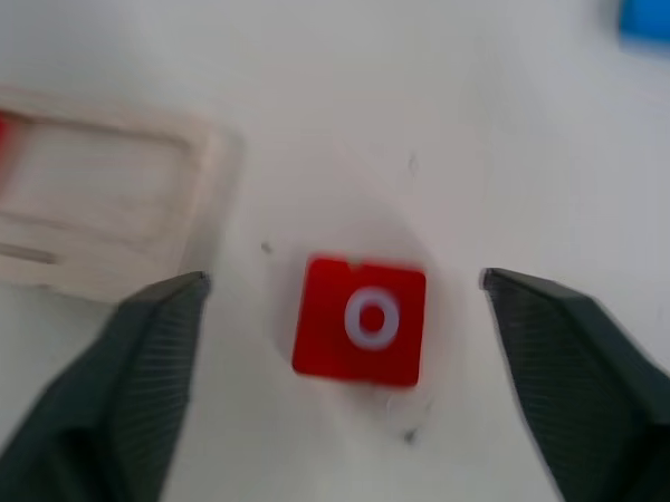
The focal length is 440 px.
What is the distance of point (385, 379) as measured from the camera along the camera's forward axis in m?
0.12

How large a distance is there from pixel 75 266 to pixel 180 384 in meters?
0.07

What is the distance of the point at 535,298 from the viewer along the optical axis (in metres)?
0.08

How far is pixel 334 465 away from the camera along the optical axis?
121 mm

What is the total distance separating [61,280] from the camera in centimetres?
13.0

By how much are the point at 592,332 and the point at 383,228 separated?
8.1 cm

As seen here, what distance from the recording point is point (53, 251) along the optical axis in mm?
133

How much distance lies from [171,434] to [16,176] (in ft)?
0.37

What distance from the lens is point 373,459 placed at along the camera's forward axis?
0.398ft

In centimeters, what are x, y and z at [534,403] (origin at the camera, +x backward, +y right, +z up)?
(-8.2, 3.7, -2.8)

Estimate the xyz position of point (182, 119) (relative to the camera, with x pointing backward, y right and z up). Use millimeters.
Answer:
(-150, -52, 45)

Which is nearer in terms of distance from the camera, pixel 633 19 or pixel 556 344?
pixel 556 344

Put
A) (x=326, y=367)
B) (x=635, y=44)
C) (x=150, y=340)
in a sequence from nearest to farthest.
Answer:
1. (x=150, y=340)
2. (x=326, y=367)
3. (x=635, y=44)

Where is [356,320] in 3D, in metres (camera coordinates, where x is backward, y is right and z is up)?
(-0.119, 0.006, -0.019)

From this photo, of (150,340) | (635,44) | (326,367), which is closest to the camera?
(150,340)

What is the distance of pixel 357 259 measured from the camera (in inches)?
5.47

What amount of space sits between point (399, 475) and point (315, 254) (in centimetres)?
6.8

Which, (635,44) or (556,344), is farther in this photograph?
(635,44)

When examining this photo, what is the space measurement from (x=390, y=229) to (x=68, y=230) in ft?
0.33

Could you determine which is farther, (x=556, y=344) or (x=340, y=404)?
(x=340, y=404)

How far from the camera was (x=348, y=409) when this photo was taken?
0.13 meters

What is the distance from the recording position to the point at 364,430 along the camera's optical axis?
12.4 cm
